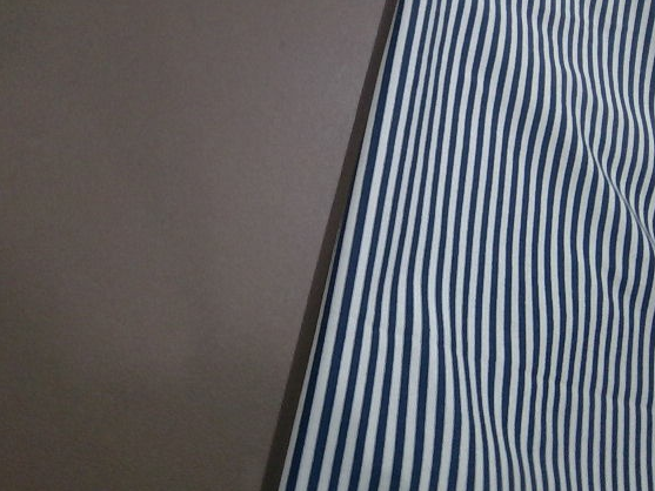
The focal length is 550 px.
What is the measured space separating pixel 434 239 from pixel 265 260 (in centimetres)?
6.6

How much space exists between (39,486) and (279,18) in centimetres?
16.7

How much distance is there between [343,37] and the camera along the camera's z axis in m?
0.209

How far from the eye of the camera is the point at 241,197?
0.587 feet

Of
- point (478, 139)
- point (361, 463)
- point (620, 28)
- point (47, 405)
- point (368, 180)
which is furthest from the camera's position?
point (620, 28)

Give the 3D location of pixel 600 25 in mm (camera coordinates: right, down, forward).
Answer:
(135, -109, 274)

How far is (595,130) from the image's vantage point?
9.93 inches

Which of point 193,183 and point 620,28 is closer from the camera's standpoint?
point 193,183

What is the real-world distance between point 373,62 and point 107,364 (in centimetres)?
14.4

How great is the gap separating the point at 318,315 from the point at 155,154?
0.072 m

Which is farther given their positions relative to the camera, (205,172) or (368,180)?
(368,180)

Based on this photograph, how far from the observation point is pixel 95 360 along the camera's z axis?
0.495 ft

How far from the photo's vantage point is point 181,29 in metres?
0.183

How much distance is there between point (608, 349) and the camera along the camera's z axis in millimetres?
226

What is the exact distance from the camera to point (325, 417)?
0.168m

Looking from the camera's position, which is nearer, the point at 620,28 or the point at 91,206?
the point at 91,206

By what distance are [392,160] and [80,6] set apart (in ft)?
0.377

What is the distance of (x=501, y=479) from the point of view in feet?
0.614

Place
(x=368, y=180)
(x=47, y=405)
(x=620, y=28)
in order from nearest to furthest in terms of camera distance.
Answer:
(x=47, y=405) → (x=368, y=180) → (x=620, y=28)

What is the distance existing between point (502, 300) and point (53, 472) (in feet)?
0.525

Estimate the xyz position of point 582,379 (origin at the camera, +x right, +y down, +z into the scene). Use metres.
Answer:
(0.101, 0.053, 0.217)

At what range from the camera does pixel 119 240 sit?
0.527 feet

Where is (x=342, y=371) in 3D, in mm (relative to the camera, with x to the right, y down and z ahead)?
(5, 40, 174)
